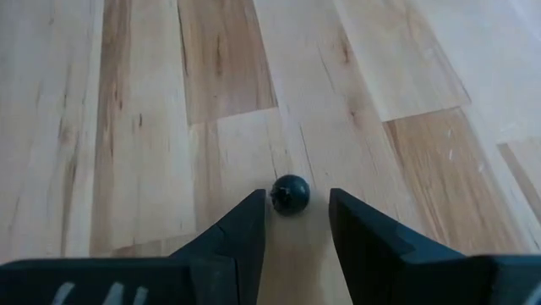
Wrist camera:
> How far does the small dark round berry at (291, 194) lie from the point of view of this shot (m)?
~0.105 meters
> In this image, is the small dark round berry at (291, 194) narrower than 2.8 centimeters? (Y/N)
Y
